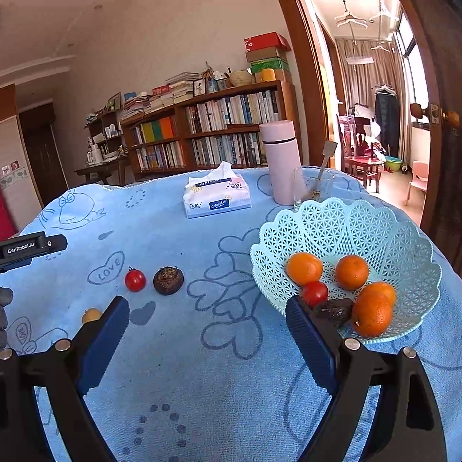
Of the two objects, the pink flask and the tomato located at 135,280, the one that is longer in reality is the pink flask.
The way the tomato located at 135,280 must go, vertically in the frame, to land at the pink flask is up.
Seen from the camera, the offset of the tissue pack located at 222,191 from the tomato located at 135,280 is 0.12 m right, 0.14 m up and 0.14 m forward.
To reach the horizontal middle of the picture, the mint lattice basket located at 330,229 must slide left.
Pushing the tissue pack to the mint lattice basket located at 330,229 moves it, in depth from the camera, closer
Relative to the pink flask, the tomato located at 135,280 is on the left in the image.
